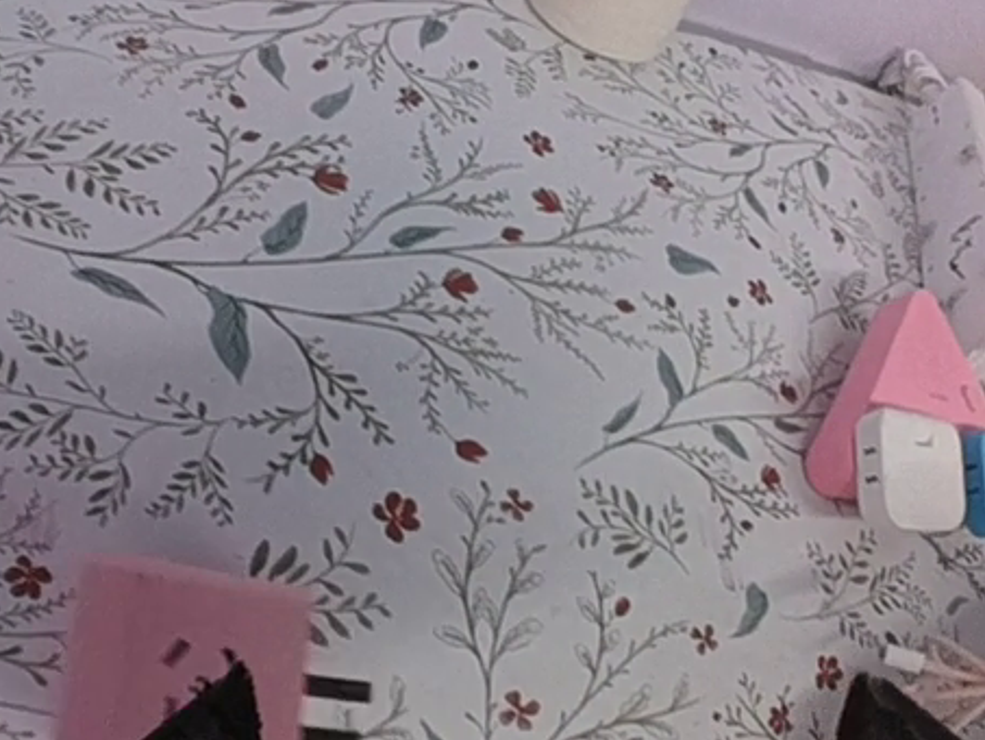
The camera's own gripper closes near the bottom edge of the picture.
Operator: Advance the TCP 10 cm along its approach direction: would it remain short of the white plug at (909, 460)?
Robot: yes
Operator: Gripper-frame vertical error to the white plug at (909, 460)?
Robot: down: 8.7 cm
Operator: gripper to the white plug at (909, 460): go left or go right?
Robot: right
